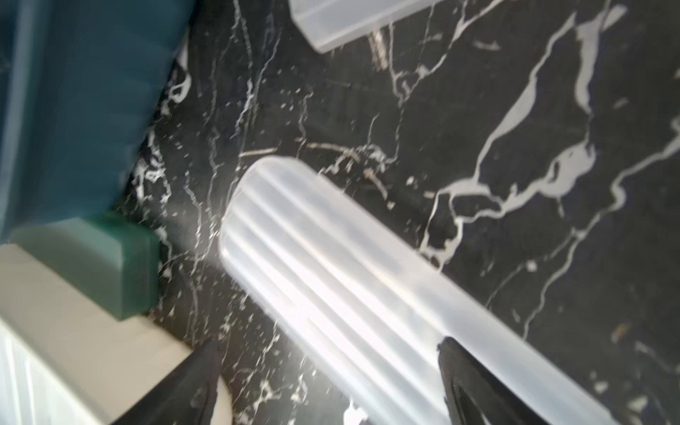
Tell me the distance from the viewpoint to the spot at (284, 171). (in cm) 14.4 cm
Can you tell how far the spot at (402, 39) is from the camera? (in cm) 10.9 cm
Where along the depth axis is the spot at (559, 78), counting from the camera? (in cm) 9.1 cm
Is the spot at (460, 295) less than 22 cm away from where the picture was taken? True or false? true
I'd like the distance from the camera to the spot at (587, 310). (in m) 0.099 m
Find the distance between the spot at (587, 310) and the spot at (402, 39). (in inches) 5.3 in
